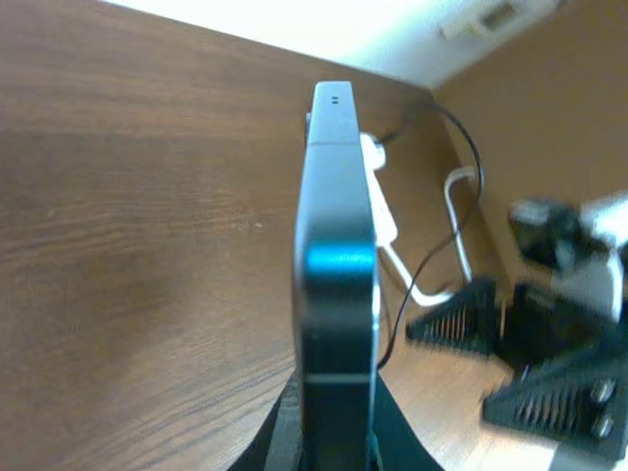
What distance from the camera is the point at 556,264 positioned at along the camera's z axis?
0.257 metres

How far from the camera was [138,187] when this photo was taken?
1.256 feet

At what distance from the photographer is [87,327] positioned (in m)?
0.317

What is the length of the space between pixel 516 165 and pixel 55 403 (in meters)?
0.876

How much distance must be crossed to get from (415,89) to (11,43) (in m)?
0.739

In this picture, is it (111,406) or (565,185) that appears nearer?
(111,406)

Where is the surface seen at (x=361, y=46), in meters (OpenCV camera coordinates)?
(0.078, -0.305, 0.679)

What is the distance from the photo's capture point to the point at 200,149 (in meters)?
0.446

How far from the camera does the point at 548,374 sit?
211mm

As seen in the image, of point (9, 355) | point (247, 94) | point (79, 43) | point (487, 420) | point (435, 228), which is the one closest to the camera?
point (487, 420)

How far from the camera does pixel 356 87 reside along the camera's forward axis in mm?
728

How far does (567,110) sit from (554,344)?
0.702 meters

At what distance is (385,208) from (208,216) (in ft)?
0.904

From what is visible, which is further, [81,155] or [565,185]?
[565,185]

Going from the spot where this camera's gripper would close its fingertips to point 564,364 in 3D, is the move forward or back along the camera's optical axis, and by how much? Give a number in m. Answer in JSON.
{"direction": "forward", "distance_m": 0.118}

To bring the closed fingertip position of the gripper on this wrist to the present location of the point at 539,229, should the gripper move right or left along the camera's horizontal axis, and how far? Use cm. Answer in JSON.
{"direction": "right", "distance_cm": 13.6}

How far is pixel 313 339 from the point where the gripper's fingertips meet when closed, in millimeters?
44

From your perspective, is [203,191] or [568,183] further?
[568,183]

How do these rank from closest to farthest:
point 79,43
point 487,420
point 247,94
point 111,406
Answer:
point 487,420
point 111,406
point 79,43
point 247,94

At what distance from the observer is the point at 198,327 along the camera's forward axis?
37.6 centimetres

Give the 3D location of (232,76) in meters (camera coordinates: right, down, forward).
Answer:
(-0.097, -0.191, 0.516)

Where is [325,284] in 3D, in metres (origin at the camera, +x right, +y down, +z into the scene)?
(0.002, 0.006, 0.054)

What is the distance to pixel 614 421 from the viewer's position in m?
0.210

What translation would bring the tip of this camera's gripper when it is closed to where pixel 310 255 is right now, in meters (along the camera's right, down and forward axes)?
(-0.005, -0.031, -0.040)

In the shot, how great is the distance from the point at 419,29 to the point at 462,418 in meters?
0.616

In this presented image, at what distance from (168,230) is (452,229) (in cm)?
56.7

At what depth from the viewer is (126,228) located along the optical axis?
363mm
